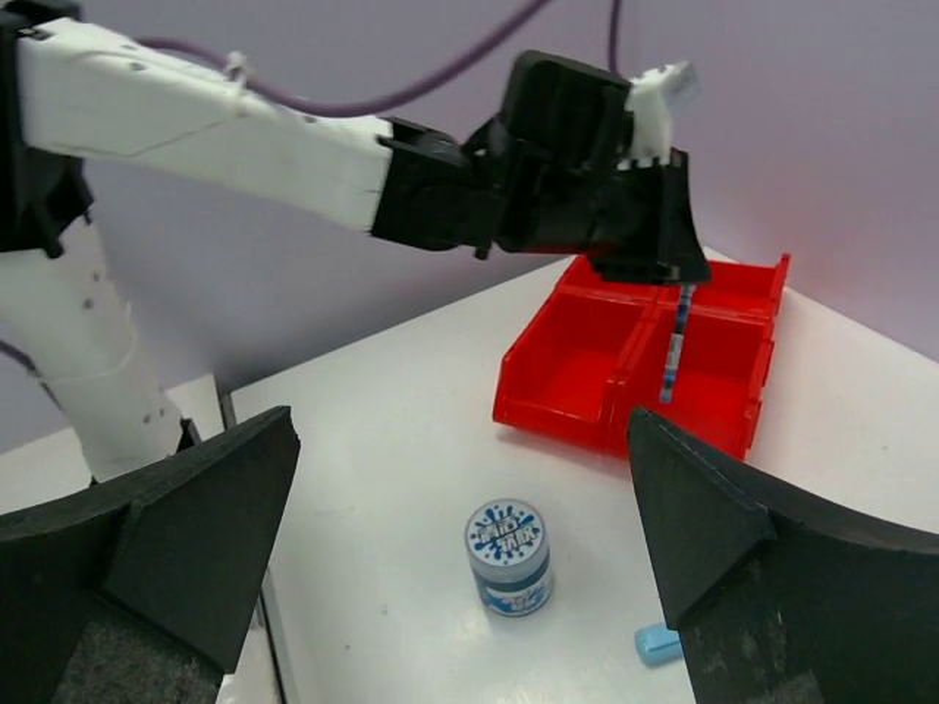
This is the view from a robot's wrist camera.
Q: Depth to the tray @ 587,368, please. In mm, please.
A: 670
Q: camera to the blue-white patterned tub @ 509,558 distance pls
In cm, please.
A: 42.1
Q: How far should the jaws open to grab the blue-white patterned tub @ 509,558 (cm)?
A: 6.1
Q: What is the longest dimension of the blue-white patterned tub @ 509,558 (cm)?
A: 9.0
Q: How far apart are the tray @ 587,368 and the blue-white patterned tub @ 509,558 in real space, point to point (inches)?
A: 11.8
